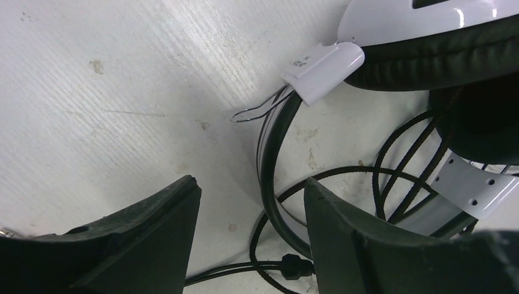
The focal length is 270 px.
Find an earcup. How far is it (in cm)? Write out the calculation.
Pixel: (462, 56)
Edges: (429, 35), (440, 88)
Span in pixels = √((440 - 429)² + (88 - 35)²) = 54 px
Physical span ≈ 2.2 cm
Distance from the camera = focal length · physical span / span in pixels = 270 · 2.2 / 54 = 11.0 cm
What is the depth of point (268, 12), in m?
0.168
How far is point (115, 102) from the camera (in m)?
0.162
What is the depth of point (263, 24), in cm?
16.9
